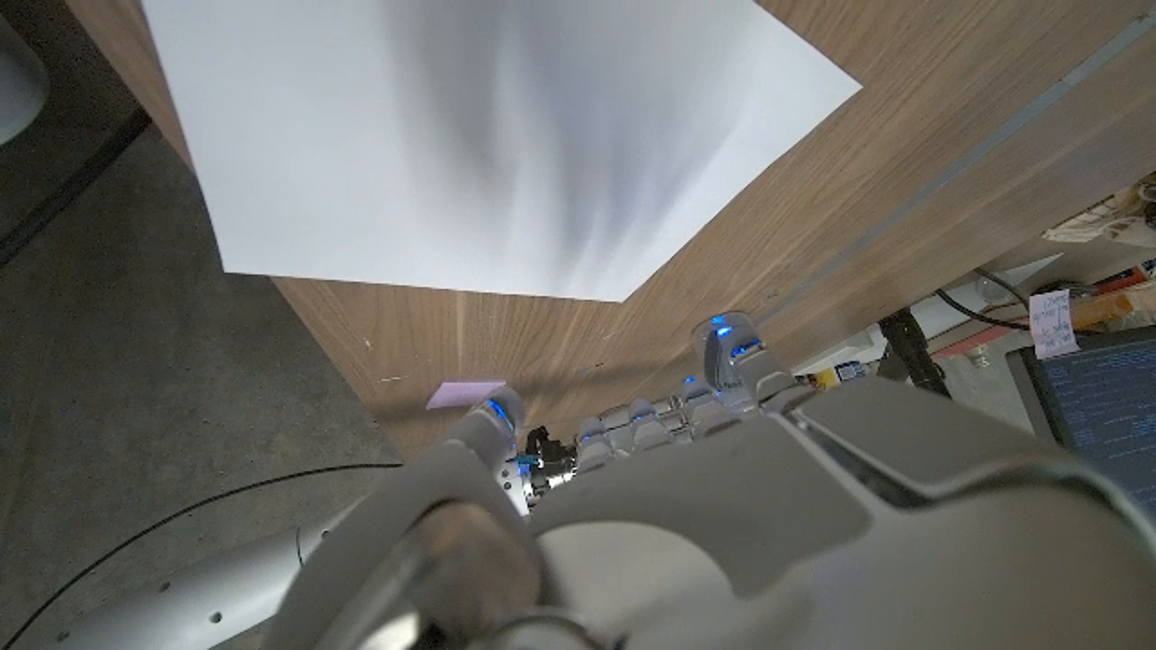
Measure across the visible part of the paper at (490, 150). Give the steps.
Physical size ≈ 29.2 cm
Endpoints: (192, 150), (786, 150)
Size in the image = 786 − 192 = 594 px
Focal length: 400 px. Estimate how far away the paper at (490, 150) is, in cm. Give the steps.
Depth = focal length × physical size ÷ size in the image = 400 × 29.2 ÷ 594 = 19.7 cm
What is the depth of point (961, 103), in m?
0.235
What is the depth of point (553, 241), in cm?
26.7
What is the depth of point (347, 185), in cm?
19.4
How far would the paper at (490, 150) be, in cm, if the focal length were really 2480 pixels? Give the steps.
Depth = focal length × physical size ÷ size in the image = 2480 × 29.2 ÷ 594 = 121.9 cm
